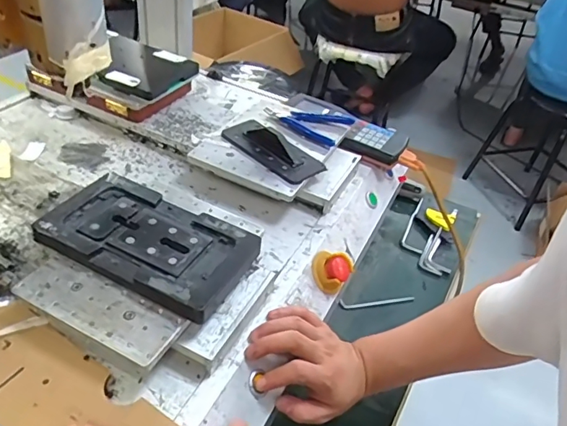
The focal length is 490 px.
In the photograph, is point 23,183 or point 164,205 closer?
point 164,205

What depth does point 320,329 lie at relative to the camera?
501mm

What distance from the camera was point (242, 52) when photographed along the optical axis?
2.113 meters

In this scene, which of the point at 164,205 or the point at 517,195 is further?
the point at 517,195

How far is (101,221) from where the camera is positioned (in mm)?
486

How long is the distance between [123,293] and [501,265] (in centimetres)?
150.3

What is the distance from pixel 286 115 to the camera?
72.0cm

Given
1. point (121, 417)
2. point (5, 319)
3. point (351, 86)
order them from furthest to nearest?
point (351, 86), point (5, 319), point (121, 417)

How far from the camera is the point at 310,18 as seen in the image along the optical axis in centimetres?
194.3

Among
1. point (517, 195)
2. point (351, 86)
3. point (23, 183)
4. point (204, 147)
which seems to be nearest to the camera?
point (23, 183)

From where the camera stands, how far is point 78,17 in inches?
17.07

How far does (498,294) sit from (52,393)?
359 mm

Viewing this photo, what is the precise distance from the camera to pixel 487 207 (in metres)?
1.983

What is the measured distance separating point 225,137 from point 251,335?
0.293 m

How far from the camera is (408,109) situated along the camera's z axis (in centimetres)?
249.8

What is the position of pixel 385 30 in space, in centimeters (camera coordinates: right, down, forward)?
(37.7, -67.3, 179.6)

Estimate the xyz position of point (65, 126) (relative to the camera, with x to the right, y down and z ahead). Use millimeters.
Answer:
(-319, -127, 715)

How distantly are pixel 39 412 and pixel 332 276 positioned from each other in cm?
31.9

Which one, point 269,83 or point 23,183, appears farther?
point 269,83

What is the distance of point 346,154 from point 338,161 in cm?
3.4

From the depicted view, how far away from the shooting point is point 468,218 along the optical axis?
847 mm

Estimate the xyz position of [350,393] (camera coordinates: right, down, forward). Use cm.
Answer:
(6.7, 18.2, 49.2)

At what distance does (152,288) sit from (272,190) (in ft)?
0.704
